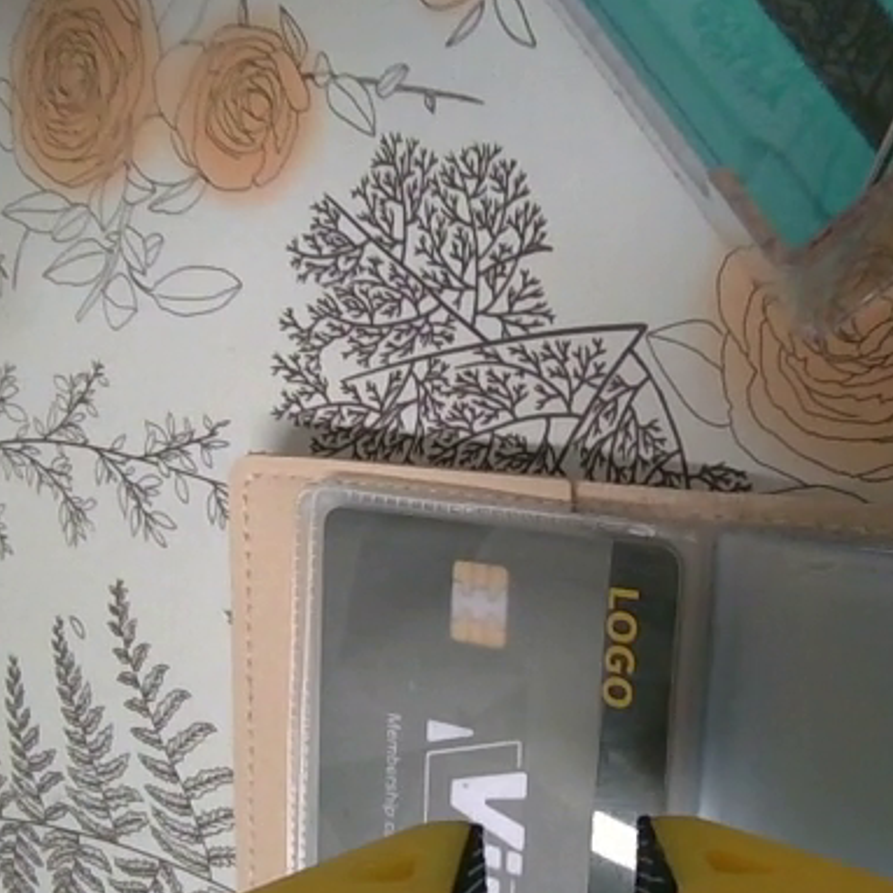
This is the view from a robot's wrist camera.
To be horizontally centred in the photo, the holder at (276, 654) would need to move right.
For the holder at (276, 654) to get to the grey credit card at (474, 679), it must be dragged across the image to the right.
